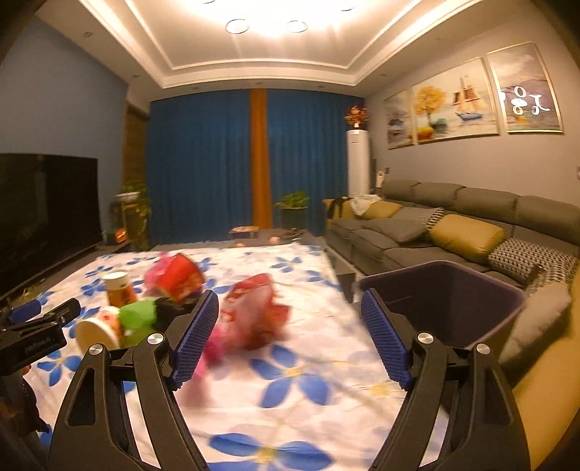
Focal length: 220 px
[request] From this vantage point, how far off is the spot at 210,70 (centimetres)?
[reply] roughly 239.9 centimetres
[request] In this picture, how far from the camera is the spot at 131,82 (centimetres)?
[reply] roughly 186.3 centimetres
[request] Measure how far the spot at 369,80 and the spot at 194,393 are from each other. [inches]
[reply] roughly 140.2 inches
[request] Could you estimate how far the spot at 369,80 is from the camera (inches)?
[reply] roughly 97.6 inches
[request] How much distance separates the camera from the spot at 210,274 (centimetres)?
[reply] roughly 51.7 centimetres
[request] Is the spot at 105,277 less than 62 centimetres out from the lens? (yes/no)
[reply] yes
